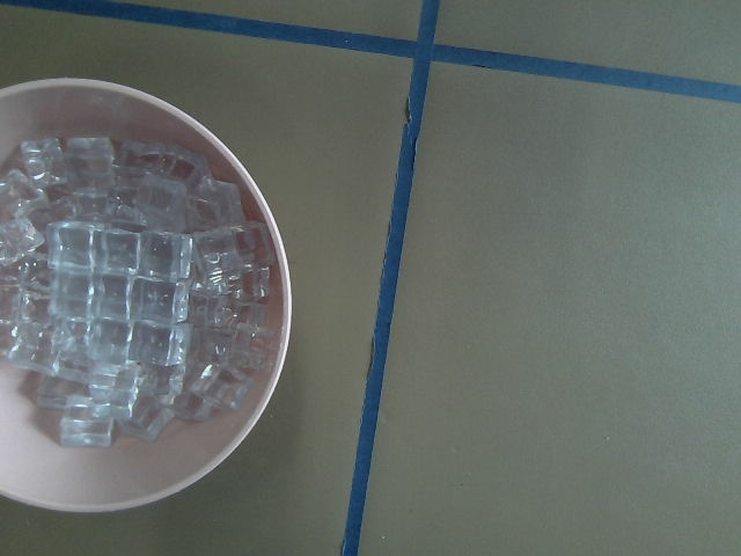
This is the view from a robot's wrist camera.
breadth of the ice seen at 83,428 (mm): 28
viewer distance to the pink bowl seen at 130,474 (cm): 28.1
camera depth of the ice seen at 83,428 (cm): 29.5
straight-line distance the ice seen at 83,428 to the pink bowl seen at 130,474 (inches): 1.6
